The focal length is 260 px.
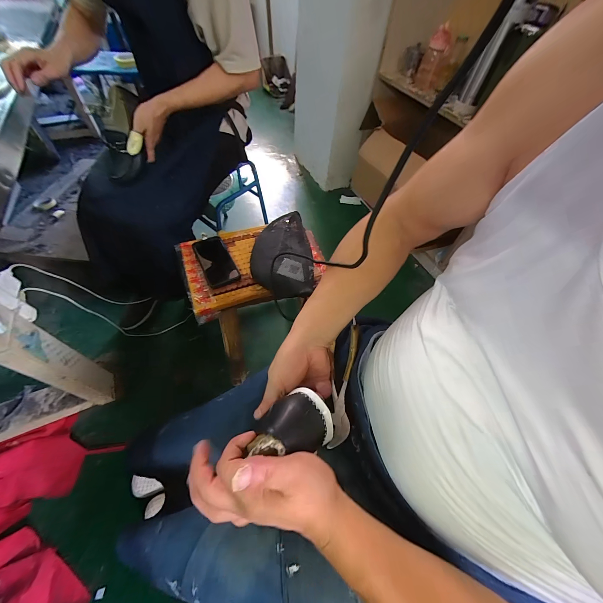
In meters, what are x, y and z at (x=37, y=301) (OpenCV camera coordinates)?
(-0.964, -0.001, 0.940)

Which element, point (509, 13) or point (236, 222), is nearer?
point (509, 13)

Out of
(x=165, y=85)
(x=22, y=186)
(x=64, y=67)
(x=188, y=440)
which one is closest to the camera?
(x=188, y=440)

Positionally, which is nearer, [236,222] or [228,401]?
[228,401]

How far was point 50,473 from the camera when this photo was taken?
70.6 cm

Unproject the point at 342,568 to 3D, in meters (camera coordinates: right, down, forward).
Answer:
(0.035, 0.228, 0.220)

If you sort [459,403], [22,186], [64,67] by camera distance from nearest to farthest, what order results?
[459,403] < [64,67] < [22,186]

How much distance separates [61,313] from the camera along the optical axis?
97.7 cm

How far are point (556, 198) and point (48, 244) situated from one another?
5.062 feet

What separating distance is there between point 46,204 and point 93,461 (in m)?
1.179

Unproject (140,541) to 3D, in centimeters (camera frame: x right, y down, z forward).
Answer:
(-21.0, 31.3, 33.6)

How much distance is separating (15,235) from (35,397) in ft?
2.503

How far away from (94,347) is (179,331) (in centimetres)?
33.2

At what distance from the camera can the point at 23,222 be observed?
111.2cm

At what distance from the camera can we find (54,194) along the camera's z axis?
1221mm

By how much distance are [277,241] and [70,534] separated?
91.2 cm

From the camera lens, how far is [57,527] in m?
0.659

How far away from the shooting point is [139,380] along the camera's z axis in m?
0.904

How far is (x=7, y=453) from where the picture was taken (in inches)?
27.63

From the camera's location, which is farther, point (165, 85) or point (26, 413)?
point (165, 85)

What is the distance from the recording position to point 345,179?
4.846 ft

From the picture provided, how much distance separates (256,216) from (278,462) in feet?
4.633

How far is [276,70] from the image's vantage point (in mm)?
2090
